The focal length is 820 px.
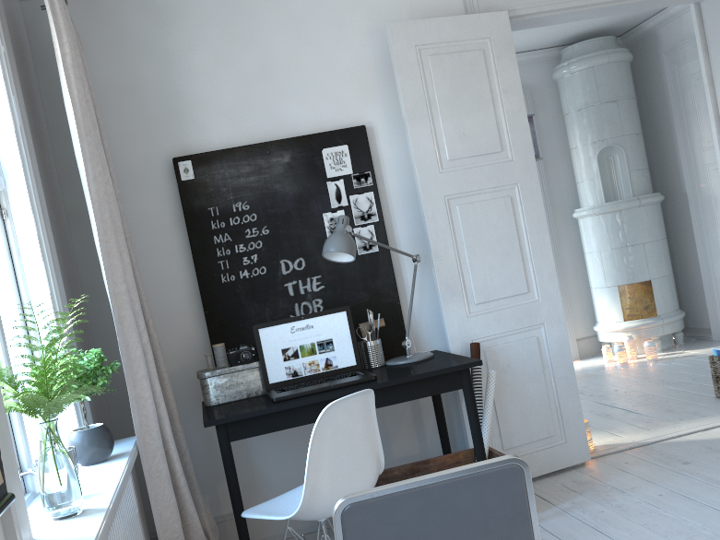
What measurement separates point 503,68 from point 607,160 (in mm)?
3340

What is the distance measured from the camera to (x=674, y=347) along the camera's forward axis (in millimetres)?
7128

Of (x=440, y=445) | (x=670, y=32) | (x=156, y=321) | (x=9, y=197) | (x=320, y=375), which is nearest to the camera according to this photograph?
(x=9, y=197)

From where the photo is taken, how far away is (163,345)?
12.7ft

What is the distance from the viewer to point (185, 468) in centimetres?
355

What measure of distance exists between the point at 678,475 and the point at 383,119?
2203 millimetres

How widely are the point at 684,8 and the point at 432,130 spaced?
3821 mm

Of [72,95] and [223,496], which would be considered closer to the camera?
[72,95]

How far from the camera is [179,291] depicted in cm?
390

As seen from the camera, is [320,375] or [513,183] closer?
[320,375]

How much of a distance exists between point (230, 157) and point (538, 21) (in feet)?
5.94

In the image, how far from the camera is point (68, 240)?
12.2 feet

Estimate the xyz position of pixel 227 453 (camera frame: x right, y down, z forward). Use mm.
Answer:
(-526, 729, 3194)

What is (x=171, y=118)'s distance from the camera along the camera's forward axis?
3919 millimetres

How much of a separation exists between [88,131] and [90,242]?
0.89 meters

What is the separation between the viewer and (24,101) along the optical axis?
3300 mm

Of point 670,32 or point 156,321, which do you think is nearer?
point 156,321

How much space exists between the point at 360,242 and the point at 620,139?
3.89 m

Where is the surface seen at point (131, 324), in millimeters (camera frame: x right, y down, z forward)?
(-871, 209, 3081)

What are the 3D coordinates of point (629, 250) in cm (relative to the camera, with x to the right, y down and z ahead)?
(228, -16, 703)

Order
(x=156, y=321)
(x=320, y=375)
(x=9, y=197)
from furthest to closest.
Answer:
(x=156, y=321), (x=320, y=375), (x=9, y=197)

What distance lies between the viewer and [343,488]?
273 centimetres

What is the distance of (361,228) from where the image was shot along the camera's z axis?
4030 mm
